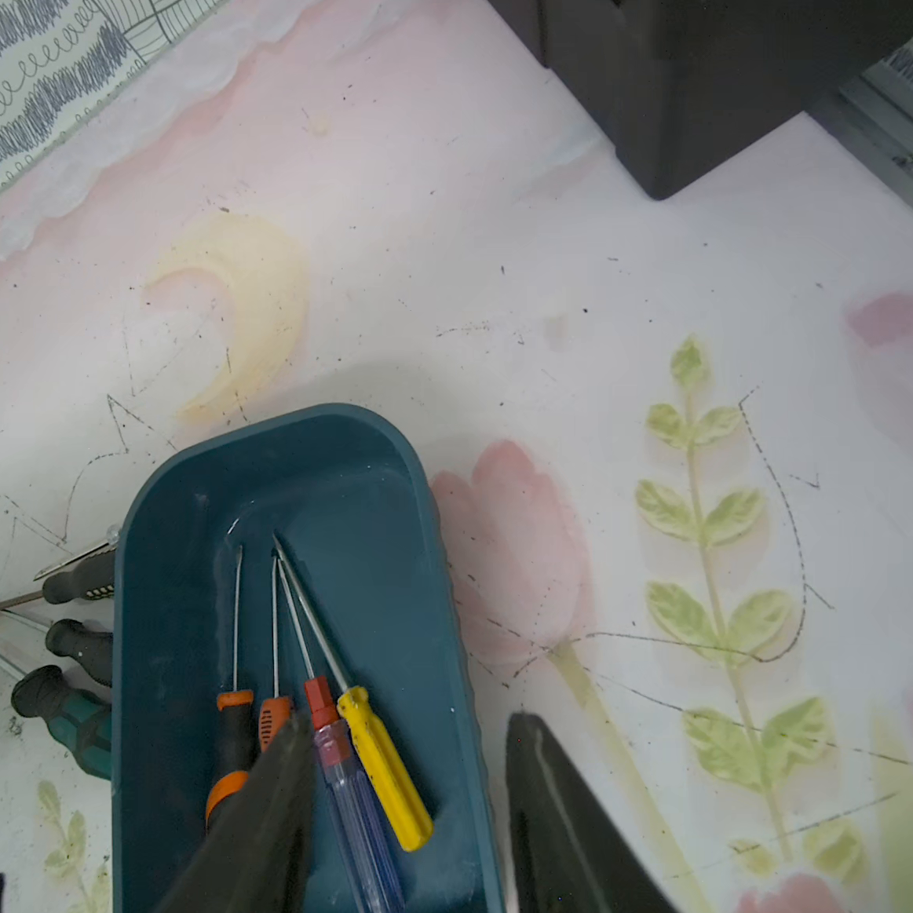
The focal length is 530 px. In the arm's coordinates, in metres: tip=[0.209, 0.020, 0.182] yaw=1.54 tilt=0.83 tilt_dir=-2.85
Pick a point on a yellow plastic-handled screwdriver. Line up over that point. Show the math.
Yellow plastic-handled screwdriver: pixel (403, 806)
Where the gripper would land: (523, 676)
Offset right in the image ≈ -0.055 m
Offset up in the image ≈ -0.053 m
Image right, in the arm's axes = (cos(yaw), sin(yaw)) = (cos(1.54), sin(1.54)) = (0.031, 1.000)
Image up, in the arm's axes = (-sin(yaw), cos(yaw)) = (-1.000, 0.031)
Move = offset right × image right + offset up × image up = -0.055 × (0.031, 1.000) + (-0.053) × (-1.000, 0.031) = (0.051, -0.057) m
Goal = tip + move = (0.209, 0.020) + (0.051, -0.057) = (0.260, -0.037) m
Length of the move = √(0.051² + (-0.057)²) = 0.076 m
Already lined up (within 0.02 m)? 0.076 ≥ 0.02, so no
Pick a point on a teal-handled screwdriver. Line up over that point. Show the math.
Teal-handled screwdriver: pixel (74, 712)
Where the gripper would land: (523, 676)
Offset right in the image ≈ -0.244 m
Offset up in the image ≈ -0.025 m
Image right, in the arm's axes = (cos(yaw), sin(yaw)) = (cos(1.54), sin(1.54)) = (0.031, 1.000)
Image up, in the arm's axes = (-sin(yaw), cos(yaw)) = (-1.000, 0.031)
Move = offset right × image right + offset up × image up = -0.244 × (0.031, 1.000) + (-0.025) × (-1.000, 0.031) = (0.017, -0.245) m
Goal = tip + move = (0.209, 0.020) + (0.017, -0.245) = (0.226, -0.225) m
Length of the move = √(0.017² + (-0.245)²) = 0.246 m
Already lined up (within 0.02 m)? 0.246 ≥ 0.02, so no
